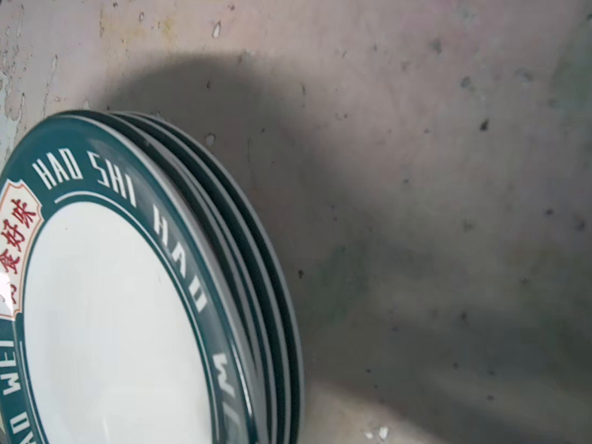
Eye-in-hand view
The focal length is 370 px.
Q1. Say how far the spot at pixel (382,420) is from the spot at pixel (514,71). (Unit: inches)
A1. That's roughly 3.7 in.

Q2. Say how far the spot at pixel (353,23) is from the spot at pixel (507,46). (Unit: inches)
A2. That's roughly 1.5 in.

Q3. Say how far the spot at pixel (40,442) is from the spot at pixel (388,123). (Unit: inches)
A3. That's roughly 8.1 in.

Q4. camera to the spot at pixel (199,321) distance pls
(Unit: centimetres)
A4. About 8.4 cm.

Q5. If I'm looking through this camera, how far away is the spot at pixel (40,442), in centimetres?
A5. Estimated at 15.6 cm.

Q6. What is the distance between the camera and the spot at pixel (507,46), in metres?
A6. Around 0.105 m.

